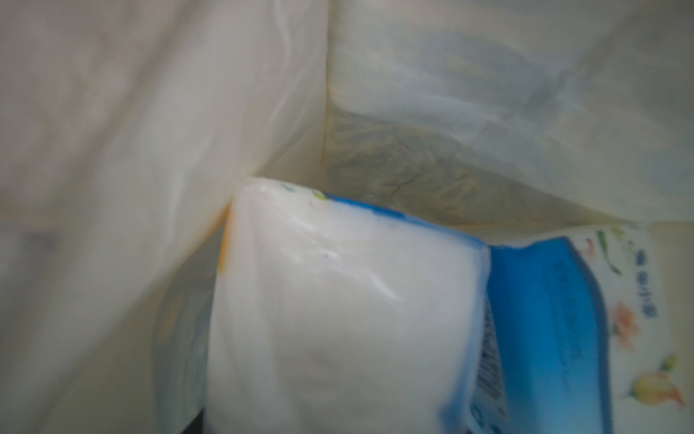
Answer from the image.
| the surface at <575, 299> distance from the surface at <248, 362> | 0.107 m |
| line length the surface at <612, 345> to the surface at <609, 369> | 0.007 m |
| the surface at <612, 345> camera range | 0.078 m |
